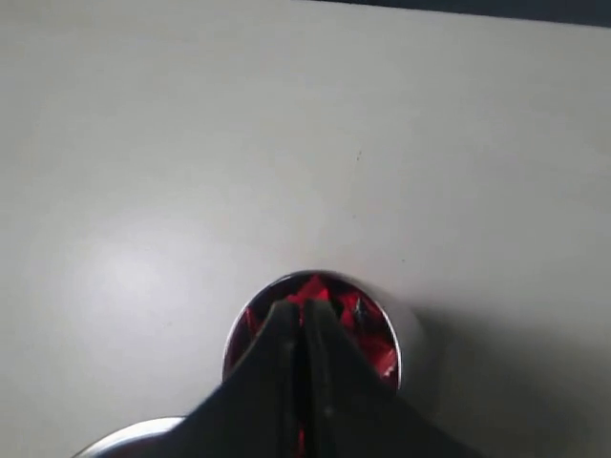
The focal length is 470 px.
Input: Measure how far the point at (393,109) and the point at (165,72) are from each other. Measure in inches. Round it. Spell it out.
Output: seven inches
Input: Compute the norm of the vector from the point at (104,357) to the point at (462,433). Measure in inches. Round it. Spell it out.
Output: eight inches
Input: Distance of the point at (47,160) from the lens, in inches? Round it. Spell it out.
Output: fifteen inches
Input: Which is closest to the camera between the point at (90,322) and the point at (553,439)?
Output: the point at (553,439)
Input: Estimate depth: the point at (165,72). Measure in inches. Round it. Spell it out.
Output: fourteen inches
Input: Is the point at (104,357) or the point at (462,433) the nearer one?
Output: the point at (462,433)
